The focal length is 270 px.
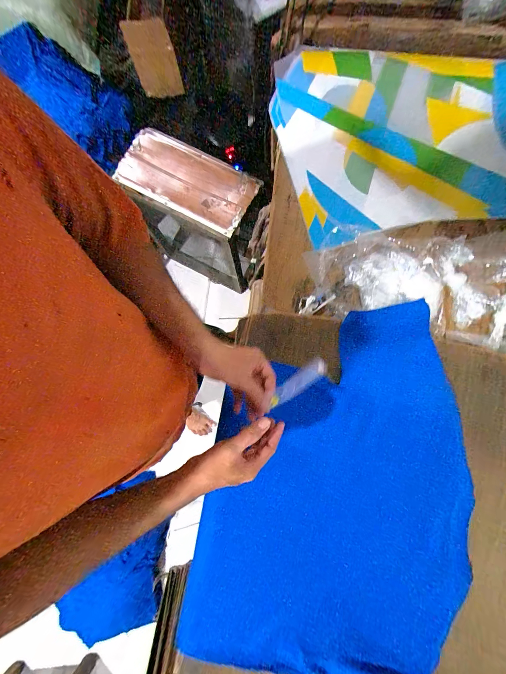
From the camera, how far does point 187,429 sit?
1300 mm

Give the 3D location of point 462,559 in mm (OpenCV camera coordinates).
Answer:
(403, 429, 529)

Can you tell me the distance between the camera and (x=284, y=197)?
67.1 centimetres

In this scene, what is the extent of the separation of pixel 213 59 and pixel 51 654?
2.591 metres

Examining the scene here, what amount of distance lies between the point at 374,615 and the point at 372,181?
0.921m

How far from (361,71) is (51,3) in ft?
3.082

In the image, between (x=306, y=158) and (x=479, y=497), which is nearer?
(x=479, y=497)

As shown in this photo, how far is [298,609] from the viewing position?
0.533 m

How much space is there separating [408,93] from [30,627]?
252.9 cm

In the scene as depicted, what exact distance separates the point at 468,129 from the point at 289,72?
18.46 inches

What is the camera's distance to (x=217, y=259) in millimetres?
1412

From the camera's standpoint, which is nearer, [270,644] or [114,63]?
[270,644]

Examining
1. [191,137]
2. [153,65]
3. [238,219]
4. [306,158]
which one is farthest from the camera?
[191,137]

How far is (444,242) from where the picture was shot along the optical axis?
60.0 cm

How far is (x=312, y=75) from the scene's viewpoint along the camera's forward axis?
2.179ft

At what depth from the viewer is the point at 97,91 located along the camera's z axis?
93.3 centimetres

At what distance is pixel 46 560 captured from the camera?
290mm

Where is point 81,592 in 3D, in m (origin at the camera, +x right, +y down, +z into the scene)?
(-0.750, 1.119, 1.205)

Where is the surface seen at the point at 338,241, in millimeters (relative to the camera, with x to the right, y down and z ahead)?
(201, -224, 645)

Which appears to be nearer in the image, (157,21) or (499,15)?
(499,15)

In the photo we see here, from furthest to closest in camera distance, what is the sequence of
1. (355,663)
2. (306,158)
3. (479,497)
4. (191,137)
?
(191,137)
(306,158)
(479,497)
(355,663)

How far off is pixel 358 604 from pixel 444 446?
354mm

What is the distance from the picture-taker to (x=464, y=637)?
0.520 meters
